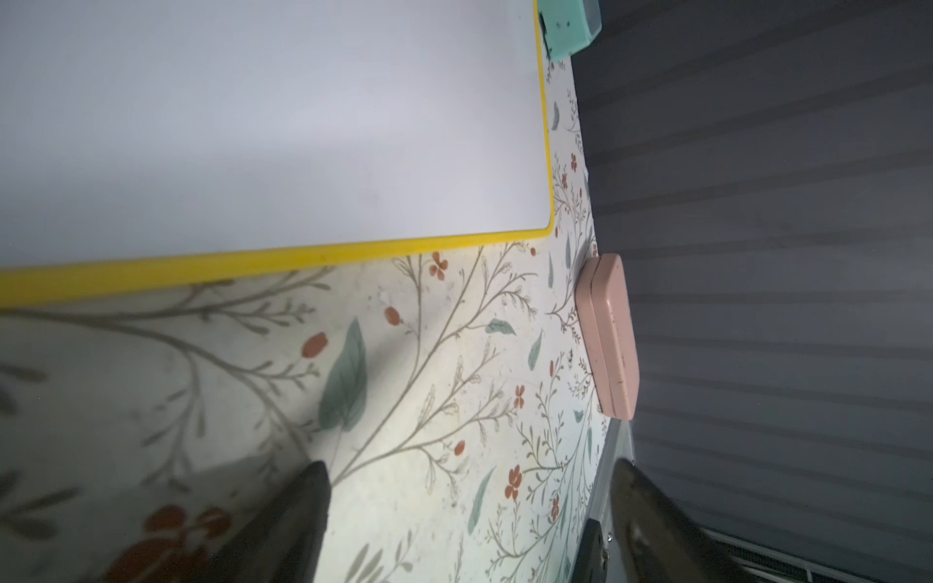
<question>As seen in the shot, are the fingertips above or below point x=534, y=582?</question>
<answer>Above.</answer>
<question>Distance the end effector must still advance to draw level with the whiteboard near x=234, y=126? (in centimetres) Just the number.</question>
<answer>2.8</answer>
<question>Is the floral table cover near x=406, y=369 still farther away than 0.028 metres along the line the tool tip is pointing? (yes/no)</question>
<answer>Yes.</answer>
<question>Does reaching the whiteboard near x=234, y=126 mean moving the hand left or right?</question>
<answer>left</answer>
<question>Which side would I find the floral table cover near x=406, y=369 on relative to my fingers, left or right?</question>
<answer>left</answer>
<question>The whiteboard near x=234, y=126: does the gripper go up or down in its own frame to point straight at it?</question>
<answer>up</answer>
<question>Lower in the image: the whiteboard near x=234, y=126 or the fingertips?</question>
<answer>The fingertips.</answer>
